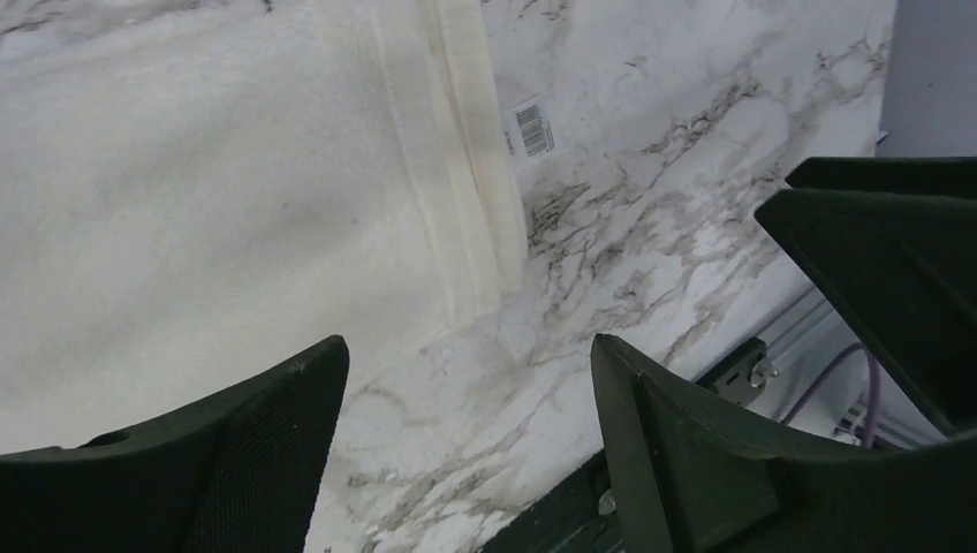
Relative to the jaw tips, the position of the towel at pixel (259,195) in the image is higher.
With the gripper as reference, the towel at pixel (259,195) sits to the left.
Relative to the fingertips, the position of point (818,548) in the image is lower.
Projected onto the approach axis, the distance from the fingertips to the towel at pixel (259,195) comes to 6.8 cm.
